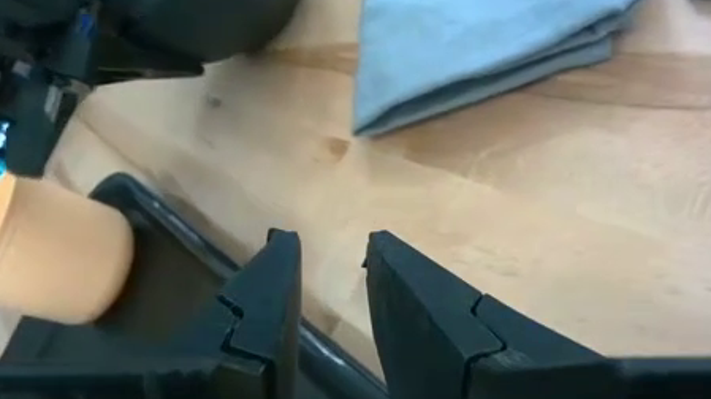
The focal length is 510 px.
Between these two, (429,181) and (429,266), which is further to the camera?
(429,181)

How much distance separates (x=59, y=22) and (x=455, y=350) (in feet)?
0.876

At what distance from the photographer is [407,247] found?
100mm

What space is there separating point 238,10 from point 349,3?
6.4 centimetres

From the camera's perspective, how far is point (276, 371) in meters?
0.061

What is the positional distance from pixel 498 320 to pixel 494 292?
102mm

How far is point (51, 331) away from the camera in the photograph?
0.366m

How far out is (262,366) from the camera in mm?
57

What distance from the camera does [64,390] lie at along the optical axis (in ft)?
0.107

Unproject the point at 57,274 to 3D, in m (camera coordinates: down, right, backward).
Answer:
(0.045, -0.177, -0.291)

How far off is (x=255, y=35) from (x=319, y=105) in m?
0.060

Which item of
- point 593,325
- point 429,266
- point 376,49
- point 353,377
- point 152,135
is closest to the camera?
point 429,266

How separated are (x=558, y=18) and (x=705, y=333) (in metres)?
0.101

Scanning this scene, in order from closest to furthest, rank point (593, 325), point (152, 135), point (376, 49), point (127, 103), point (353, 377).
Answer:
point (593, 325), point (353, 377), point (376, 49), point (152, 135), point (127, 103)

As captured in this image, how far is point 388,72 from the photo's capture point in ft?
0.713

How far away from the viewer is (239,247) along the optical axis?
0.878ft

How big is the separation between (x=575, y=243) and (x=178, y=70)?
231 mm

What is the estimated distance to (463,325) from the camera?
0.071 meters

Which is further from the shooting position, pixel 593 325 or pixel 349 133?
pixel 349 133

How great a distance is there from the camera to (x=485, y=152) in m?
0.192

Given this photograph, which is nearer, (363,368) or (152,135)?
(363,368)

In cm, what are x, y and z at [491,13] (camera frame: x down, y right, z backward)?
(-7.0, 5.1, -19.7)

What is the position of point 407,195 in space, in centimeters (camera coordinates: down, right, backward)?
(-0.2, 2.0, -20.8)
